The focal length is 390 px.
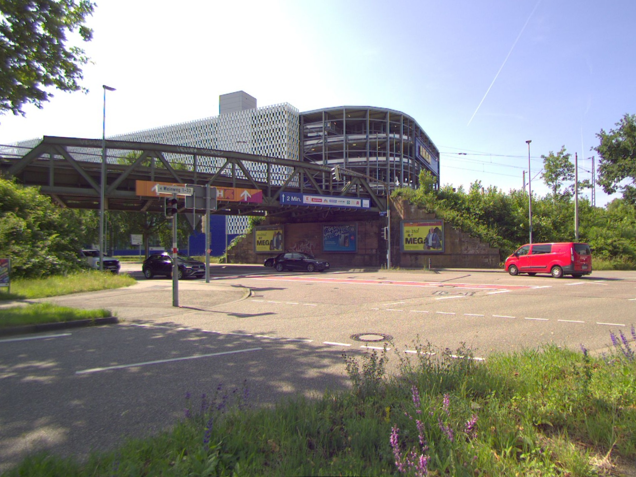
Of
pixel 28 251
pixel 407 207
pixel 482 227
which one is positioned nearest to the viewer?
pixel 28 251

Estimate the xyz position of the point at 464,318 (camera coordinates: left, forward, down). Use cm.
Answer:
(-324, 847, 169)

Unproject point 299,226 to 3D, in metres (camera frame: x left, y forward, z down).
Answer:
(1.90, 41.01, -1.15)

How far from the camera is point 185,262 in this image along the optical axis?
2332 cm

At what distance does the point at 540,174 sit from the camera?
43339mm

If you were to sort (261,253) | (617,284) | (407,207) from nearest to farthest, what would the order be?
1. (617,284)
2. (407,207)
3. (261,253)

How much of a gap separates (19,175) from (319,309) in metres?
25.1

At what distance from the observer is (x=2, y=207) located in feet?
68.0

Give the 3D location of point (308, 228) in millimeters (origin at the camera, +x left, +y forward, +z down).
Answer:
(930, 40489, -987)

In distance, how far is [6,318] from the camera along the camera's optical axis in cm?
807

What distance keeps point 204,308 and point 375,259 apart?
90.3 ft

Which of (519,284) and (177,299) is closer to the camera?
(177,299)

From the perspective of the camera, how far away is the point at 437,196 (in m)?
38.1

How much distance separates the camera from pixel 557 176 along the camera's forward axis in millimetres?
41239

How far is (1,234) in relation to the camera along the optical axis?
18873 mm

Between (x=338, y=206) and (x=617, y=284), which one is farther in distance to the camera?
(x=338, y=206)

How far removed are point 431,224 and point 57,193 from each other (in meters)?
29.2

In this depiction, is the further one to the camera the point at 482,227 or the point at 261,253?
the point at 261,253

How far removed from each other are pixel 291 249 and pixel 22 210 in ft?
78.9

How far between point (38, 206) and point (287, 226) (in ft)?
75.8

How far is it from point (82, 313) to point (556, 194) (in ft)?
149

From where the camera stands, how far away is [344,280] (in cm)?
1886

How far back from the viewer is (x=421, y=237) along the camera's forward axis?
1377 inches
